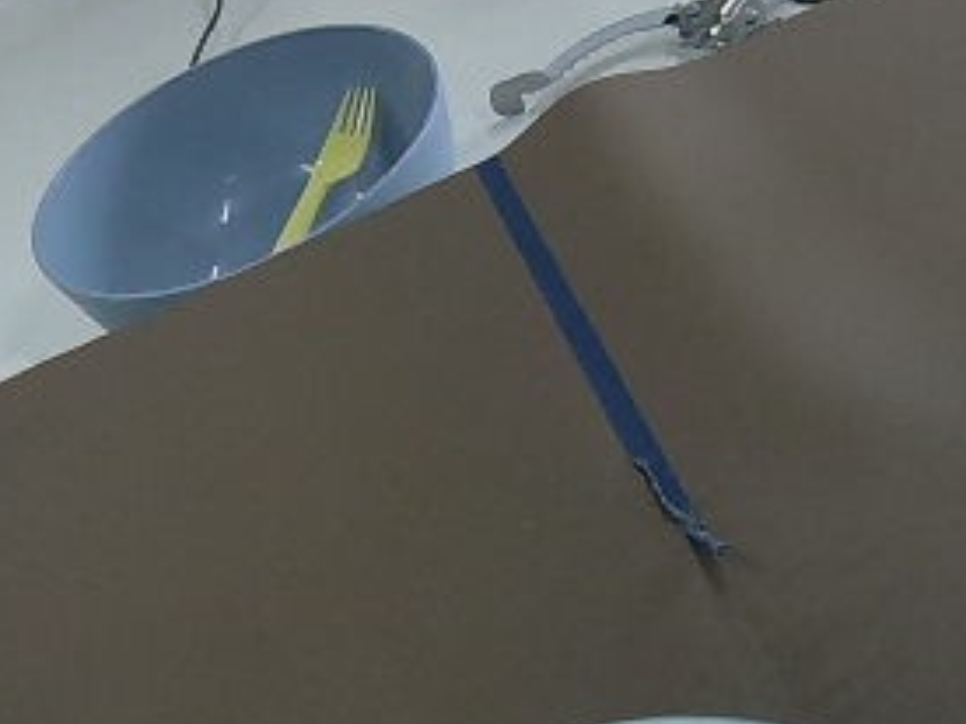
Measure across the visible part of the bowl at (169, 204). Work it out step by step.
Physical span ≈ 19.5 cm
Edges: (37, 254), (437, 67)
Span in pixels = √((437 - 37)² + (254 - 67)²) = 442 px
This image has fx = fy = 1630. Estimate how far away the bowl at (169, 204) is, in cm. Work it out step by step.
Depth = focal length · physical span / span in pixels = 1630 · 19.5 / 442 = 71.9 cm
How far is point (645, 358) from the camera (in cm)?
52.3
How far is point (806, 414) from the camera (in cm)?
48.2
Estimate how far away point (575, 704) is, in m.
0.43
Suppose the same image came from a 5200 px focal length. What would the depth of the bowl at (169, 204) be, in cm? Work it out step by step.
Depth = focal length · physical span / span in pixels = 5200 · 19.5 / 442 = 229.4 cm
